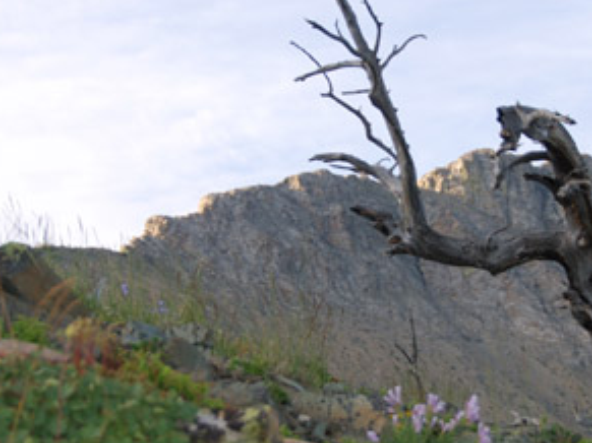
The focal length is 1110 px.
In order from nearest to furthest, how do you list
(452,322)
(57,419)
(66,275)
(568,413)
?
(57,419)
(66,275)
(568,413)
(452,322)

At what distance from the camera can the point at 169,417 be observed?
6006 mm

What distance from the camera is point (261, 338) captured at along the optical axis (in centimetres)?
1256

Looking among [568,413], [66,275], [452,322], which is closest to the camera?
[66,275]

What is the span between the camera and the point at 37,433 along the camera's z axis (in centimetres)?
565

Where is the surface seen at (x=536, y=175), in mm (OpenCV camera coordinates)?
(2879, -546, 13132)

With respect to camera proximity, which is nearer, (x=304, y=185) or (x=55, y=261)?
(x=55, y=261)

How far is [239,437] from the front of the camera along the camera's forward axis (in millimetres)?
6185

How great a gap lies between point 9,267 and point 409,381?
465cm

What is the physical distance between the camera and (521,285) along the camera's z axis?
76853mm

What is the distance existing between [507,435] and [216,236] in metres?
58.8

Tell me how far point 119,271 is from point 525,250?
489cm

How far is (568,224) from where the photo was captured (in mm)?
13100

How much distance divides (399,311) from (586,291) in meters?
54.5

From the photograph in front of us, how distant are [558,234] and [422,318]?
2136 inches

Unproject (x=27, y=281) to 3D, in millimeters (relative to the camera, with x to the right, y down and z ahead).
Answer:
(-2213, 494, 9498)

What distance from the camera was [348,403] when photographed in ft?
33.0

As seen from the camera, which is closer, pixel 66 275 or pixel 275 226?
pixel 66 275

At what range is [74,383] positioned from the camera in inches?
234

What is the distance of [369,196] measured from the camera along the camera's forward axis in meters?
78.1

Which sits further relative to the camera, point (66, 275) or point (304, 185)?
point (304, 185)

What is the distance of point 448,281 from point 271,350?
6626 cm

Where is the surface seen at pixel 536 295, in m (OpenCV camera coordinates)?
(16.68, 5.19, 76.29)
